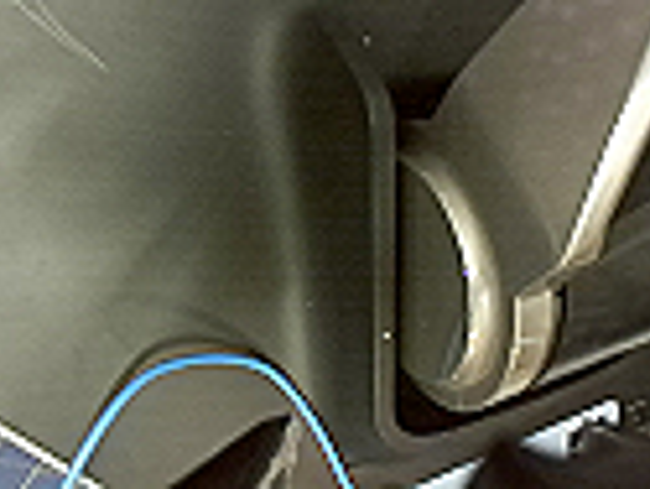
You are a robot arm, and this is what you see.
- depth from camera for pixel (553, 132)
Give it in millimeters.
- Somewhere near 135 millimeters.
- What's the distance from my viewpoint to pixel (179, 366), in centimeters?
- Approximately 20.5 centimeters.
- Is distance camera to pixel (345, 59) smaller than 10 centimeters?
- No
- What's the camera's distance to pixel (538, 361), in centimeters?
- Around 16.6 centimeters.
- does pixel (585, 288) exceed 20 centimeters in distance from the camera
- No
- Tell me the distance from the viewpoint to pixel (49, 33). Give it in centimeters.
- Close to 16.9 centimeters.
